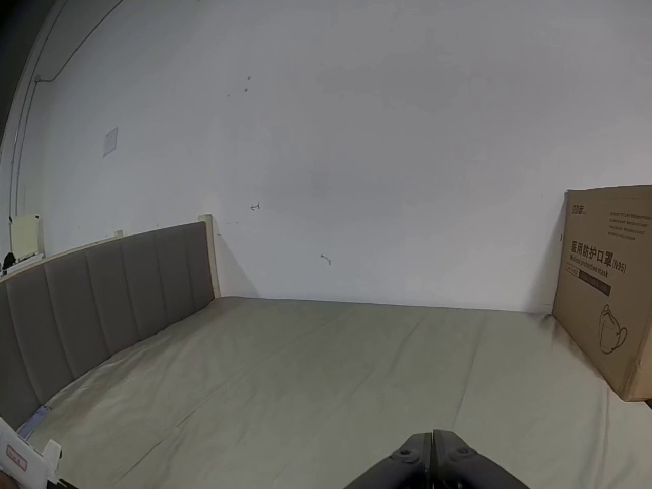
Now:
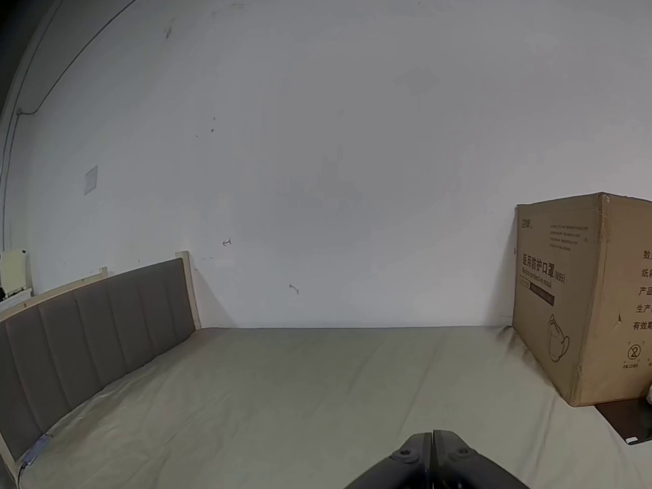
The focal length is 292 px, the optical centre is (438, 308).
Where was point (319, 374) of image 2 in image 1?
[356, 351]
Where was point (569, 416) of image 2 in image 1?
[624, 410]
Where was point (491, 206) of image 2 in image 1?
[541, 189]
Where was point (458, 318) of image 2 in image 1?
[498, 303]
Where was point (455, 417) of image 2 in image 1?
[511, 406]
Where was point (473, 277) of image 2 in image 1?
[517, 260]
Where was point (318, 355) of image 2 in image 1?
[352, 331]
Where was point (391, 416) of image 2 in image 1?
[443, 402]
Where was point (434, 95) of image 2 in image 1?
[489, 69]
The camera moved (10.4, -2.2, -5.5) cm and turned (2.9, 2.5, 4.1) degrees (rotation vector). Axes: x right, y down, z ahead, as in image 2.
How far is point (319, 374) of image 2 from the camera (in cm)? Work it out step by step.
In image 1: (356, 351)
Lens distortion: too large to triangulate
Depth by eye ≈ 78.3 cm
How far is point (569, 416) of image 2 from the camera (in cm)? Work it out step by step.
In image 1: (624, 410)
Lens distortion: too large to triangulate
Depth by eye ≈ 60.0 cm
